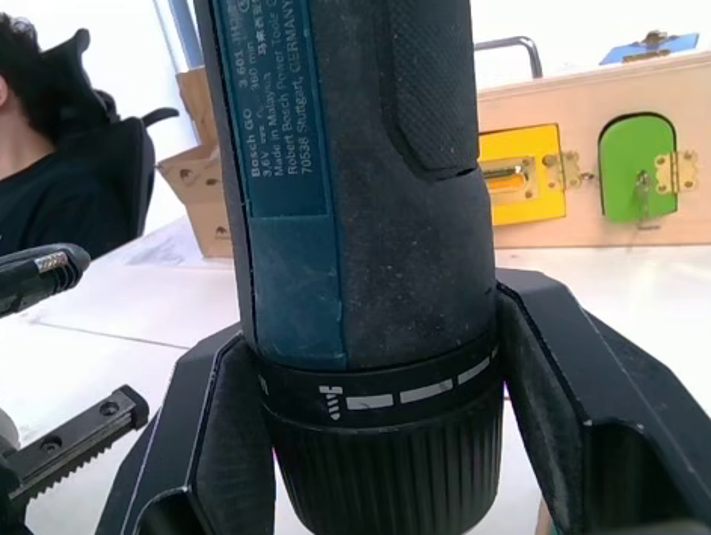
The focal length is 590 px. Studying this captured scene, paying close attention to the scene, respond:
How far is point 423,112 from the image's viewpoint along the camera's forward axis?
69 millimetres

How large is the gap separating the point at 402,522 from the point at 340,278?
0.124ft

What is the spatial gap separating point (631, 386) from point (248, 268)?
4.8 centimetres

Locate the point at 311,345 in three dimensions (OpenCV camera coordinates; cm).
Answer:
(-0.6, 1.0, 7.5)

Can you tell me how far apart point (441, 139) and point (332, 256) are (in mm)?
19

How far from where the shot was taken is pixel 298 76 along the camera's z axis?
2.66 inches

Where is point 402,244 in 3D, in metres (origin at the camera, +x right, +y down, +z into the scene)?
(0.006, -0.003, 0.072)

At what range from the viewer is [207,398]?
7.3 cm

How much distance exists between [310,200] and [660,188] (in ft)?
1.364

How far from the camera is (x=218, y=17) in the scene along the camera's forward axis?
0.070m

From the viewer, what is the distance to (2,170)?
995mm

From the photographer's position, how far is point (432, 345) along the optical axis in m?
0.075

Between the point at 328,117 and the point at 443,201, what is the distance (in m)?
0.017

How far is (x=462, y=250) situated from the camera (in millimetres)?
76

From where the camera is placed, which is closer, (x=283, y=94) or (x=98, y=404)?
(x=283, y=94)

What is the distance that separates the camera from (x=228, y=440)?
7.2 centimetres

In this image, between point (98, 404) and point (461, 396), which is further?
point (98, 404)

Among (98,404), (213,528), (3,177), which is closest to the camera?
(213,528)

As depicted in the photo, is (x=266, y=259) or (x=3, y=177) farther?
(x=3, y=177)

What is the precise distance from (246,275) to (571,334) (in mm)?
42

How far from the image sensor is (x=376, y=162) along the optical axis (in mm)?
69

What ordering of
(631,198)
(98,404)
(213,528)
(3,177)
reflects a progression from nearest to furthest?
(213,528) < (98,404) < (631,198) < (3,177)

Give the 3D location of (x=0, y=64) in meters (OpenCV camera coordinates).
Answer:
(-0.585, -0.336, 0.943)
